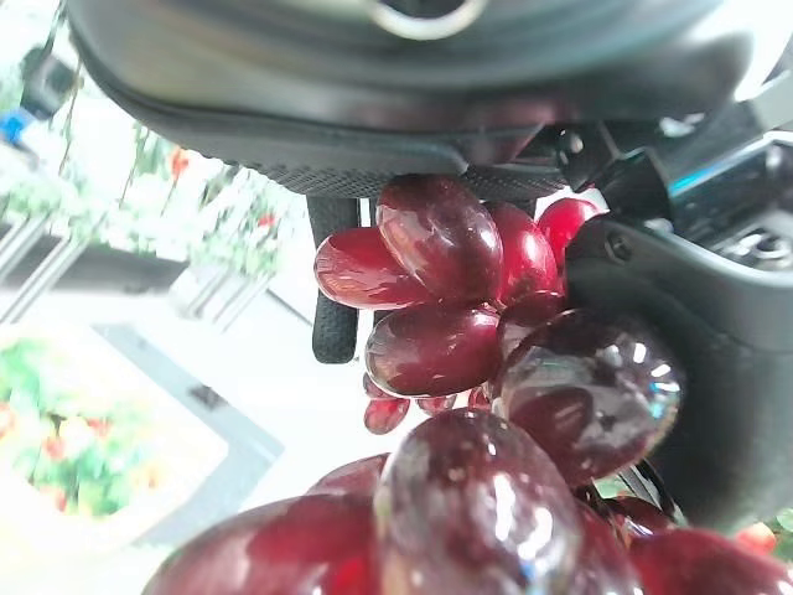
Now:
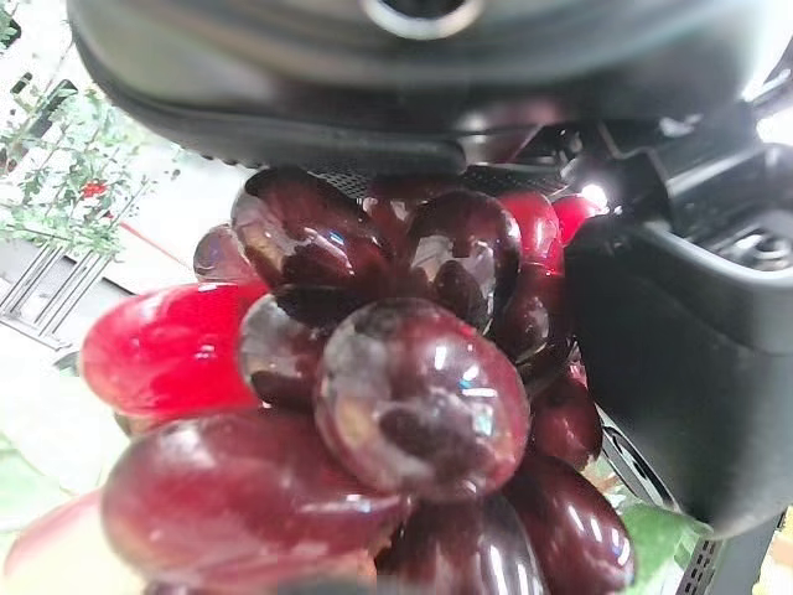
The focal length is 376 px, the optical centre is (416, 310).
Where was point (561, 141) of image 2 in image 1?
on the gripper
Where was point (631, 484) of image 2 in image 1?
on the gripper
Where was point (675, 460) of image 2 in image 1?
on the gripper
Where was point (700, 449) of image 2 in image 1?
on the gripper
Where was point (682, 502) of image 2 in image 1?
on the gripper
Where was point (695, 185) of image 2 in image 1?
moved
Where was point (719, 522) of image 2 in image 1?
on the gripper
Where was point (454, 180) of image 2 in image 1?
on the gripper
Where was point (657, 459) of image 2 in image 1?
on the gripper
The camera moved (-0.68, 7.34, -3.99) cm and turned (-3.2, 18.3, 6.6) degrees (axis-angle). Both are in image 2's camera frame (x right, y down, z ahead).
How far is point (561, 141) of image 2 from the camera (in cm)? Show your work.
Match in image 1: it moves with the camera, so can't triangulate
Depth ~ 5.8 cm
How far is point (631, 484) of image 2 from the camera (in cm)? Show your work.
Match in image 1: it moves with the camera, so can't triangulate
Depth ~ 8.1 cm
